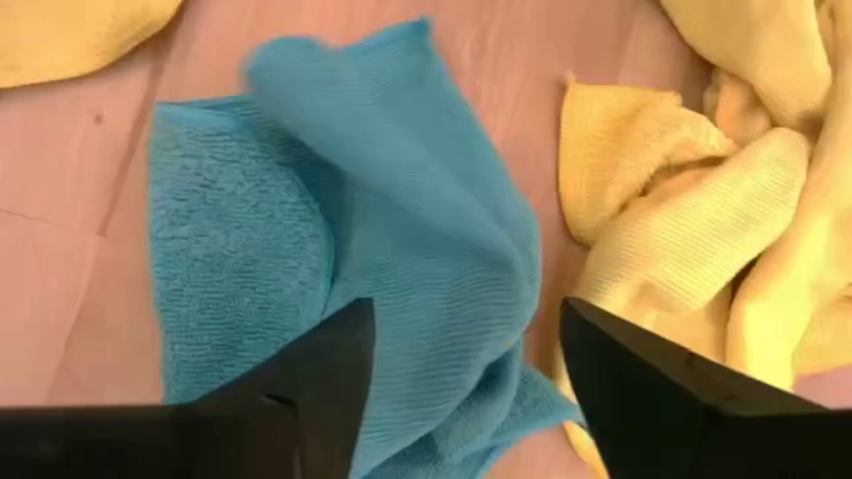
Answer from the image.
In this image, the rumpled turquoise towel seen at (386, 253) sits on the gripper's left.
The axial distance from the jaws to the rumpled turquoise towel is 4.5 centimeters.
